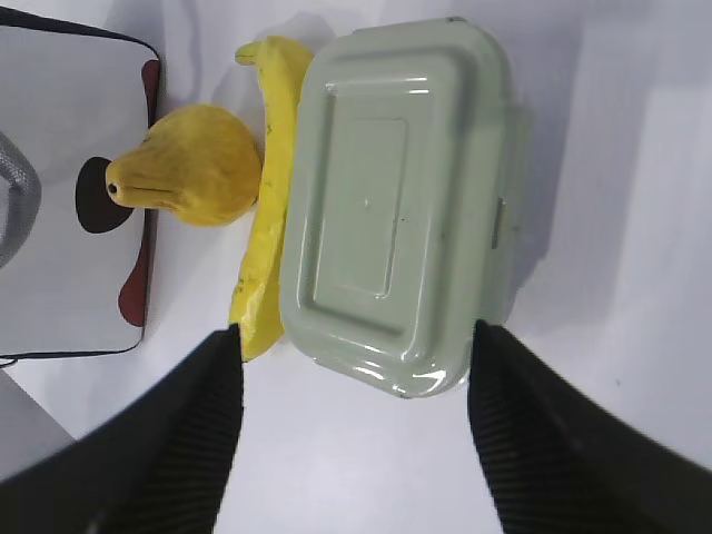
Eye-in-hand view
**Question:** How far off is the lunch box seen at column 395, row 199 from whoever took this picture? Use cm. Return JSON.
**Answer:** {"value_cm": 21.4}

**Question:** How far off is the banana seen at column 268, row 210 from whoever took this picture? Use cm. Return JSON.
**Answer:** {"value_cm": 29.5}

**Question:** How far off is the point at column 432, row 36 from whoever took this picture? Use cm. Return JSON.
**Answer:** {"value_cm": 20.7}

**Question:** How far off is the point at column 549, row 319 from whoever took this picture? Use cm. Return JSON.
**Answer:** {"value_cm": 23.7}

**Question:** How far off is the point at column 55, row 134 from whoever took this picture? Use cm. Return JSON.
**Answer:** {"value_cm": 36.9}

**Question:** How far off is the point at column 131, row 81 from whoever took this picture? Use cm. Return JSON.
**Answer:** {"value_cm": 40.9}

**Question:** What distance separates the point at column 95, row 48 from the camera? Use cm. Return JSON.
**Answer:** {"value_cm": 39.4}

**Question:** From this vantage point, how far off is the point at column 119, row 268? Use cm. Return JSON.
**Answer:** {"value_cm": 41.3}

